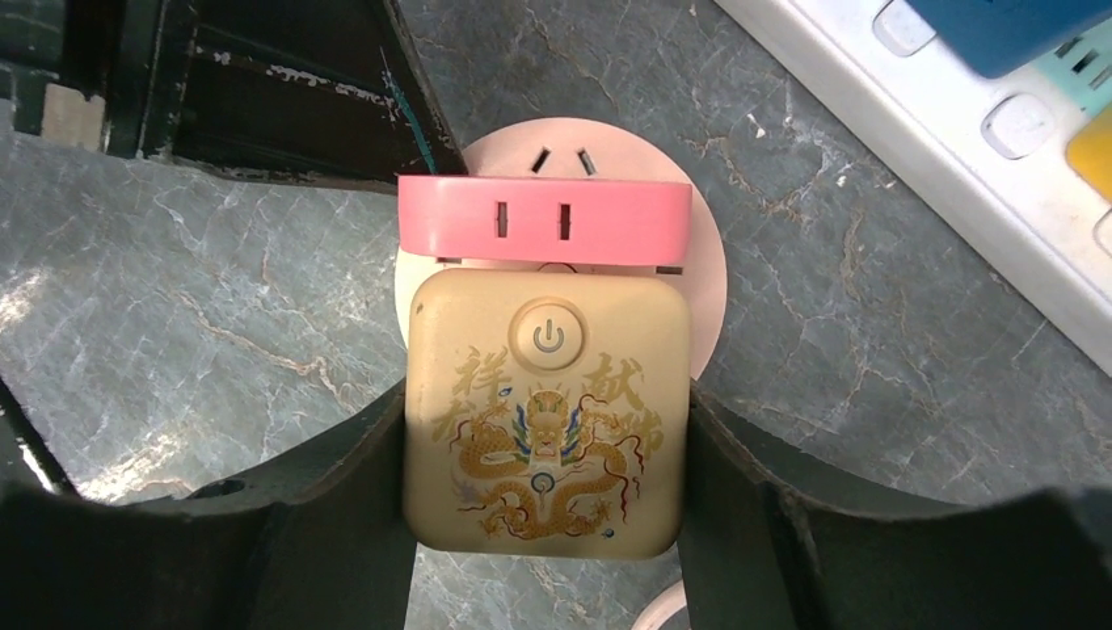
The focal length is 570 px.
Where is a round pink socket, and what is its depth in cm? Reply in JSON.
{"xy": [546, 147], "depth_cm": 16.8}
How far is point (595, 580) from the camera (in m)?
0.20
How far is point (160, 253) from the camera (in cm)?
21.2
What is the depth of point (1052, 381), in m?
0.19
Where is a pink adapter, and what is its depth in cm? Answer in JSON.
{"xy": [573, 222], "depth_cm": 11.6}
